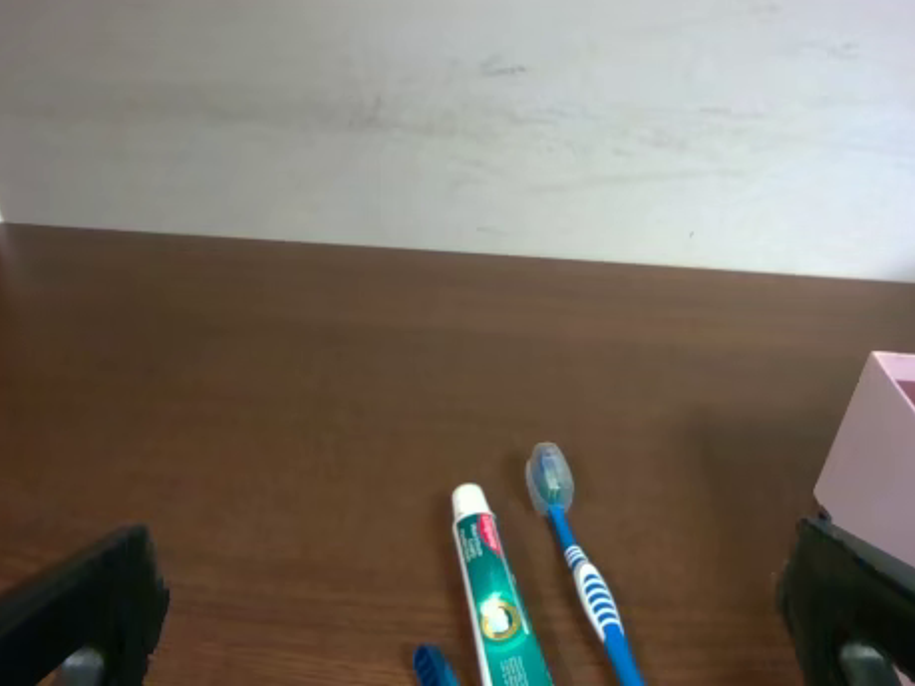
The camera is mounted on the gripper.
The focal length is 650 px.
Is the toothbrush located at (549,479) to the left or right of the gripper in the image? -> Right.
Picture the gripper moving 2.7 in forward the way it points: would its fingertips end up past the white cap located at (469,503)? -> No.
